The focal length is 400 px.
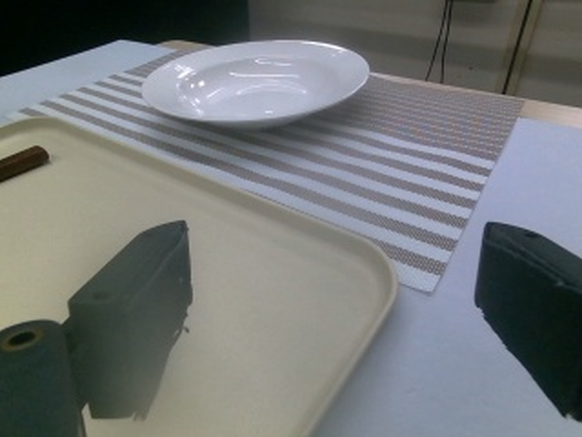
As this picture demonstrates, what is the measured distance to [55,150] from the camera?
341 millimetres

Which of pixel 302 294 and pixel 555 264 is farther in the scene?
pixel 302 294

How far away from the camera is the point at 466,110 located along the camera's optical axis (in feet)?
1.210

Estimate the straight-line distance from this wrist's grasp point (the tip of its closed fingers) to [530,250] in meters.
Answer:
0.052

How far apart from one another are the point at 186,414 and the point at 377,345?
3.39 inches

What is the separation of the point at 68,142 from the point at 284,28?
143.4cm

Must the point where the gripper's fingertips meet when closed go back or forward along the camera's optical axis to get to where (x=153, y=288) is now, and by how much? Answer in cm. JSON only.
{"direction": "back", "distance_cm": 4.7}

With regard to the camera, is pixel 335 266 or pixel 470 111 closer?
pixel 335 266

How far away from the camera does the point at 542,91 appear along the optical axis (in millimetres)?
1271

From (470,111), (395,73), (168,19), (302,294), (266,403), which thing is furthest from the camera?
(395,73)

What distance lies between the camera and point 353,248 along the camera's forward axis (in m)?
0.216

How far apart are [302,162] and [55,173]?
192 mm

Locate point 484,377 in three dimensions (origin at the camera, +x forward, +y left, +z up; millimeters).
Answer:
(163, -81, -67)

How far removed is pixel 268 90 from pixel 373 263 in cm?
26.3

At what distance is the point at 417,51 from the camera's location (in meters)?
1.380

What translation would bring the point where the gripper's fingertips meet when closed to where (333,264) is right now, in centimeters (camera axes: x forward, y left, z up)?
(10.3, -1.3, -1.9)

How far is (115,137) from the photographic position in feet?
1.182

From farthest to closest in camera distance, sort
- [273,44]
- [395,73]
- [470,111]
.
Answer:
[395,73]
[273,44]
[470,111]

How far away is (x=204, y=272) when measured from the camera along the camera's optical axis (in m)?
0.217

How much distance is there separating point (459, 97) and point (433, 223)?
213mm

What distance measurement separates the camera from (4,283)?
22.1cm

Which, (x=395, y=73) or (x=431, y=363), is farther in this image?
(x=395, y=73)

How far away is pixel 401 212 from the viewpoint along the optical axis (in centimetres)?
25.3

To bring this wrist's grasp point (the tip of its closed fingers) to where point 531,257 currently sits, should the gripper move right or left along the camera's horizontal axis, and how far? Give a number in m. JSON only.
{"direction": "right", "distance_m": 0.033}

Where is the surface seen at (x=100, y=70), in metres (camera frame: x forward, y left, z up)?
(0.518, 0.248, 0.194)

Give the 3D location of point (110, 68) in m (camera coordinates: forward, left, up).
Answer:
(0.520, 0.237, 0.197)
